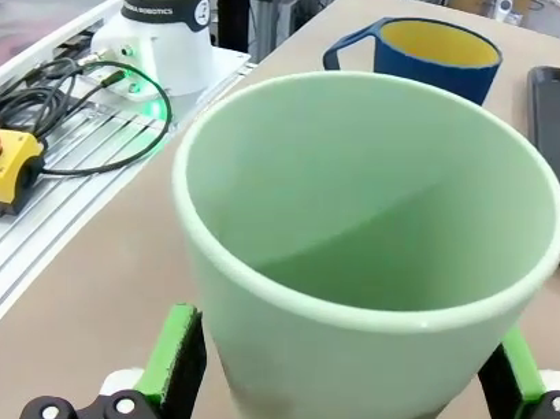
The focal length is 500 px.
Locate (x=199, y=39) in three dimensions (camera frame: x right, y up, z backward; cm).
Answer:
(-11.6, 23.4, -65.4)

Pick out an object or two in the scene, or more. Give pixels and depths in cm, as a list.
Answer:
- mint-green tumbler (368, 248): 14.0 cm

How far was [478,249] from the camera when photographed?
0.112 metres

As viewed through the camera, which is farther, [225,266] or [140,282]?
[140,282]

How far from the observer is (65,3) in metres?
0.852

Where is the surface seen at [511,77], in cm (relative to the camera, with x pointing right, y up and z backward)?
(26.6, 15.2, -51.4)

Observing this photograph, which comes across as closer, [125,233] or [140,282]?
[140,282]

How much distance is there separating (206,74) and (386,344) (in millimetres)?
674

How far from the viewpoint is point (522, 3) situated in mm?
2702

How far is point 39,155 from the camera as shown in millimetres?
531

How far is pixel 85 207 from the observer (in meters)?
0.528

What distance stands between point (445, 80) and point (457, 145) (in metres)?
0.157

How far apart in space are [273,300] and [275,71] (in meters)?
0.441

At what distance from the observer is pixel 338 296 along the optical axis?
5.99 inches

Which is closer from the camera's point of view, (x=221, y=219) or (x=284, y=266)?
(x=221, y=219)

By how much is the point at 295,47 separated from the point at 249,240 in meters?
0.444

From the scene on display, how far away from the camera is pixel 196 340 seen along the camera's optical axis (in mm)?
125

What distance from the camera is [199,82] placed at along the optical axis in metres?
0.689
